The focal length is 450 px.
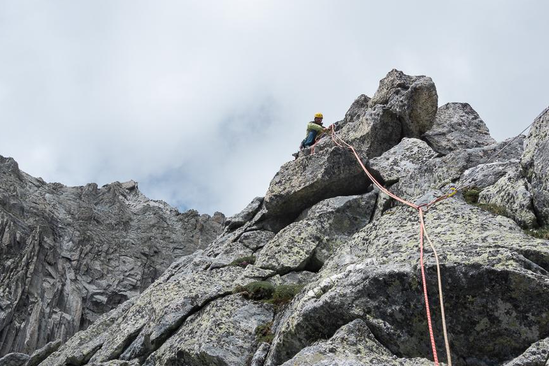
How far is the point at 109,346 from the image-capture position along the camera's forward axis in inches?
657

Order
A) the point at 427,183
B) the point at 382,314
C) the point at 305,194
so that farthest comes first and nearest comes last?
the point at 305,194 → the point at 427,183 → the point at 382,314

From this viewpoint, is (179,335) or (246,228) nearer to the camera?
(179,335)

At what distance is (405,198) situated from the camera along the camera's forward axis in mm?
16654

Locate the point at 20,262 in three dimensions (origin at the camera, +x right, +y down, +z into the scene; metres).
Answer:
(-36.54, 11.52, 67.16)

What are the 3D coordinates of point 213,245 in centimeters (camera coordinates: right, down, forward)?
(-333, 350, 2528)

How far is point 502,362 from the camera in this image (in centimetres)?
820

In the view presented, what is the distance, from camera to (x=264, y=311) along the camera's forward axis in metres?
13.4

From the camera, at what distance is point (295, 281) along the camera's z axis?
616 inches

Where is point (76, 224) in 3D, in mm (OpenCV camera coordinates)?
(-34519, 7386, 81210)

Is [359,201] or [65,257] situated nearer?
[359,201]

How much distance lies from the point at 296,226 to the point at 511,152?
8.60 metres

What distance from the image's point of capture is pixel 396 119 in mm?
23405

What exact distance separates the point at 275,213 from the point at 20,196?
69.4 meters

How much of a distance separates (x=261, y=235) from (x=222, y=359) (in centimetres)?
1030

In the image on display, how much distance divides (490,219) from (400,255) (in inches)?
104

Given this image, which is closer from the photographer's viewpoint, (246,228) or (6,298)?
(246,228)

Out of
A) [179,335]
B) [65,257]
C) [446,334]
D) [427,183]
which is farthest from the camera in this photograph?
[65,257]

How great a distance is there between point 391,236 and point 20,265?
224 ft

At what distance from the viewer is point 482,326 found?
27.9ft

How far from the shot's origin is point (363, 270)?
34.3ft

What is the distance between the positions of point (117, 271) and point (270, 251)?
66.4 metres

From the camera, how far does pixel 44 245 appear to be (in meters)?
72.1
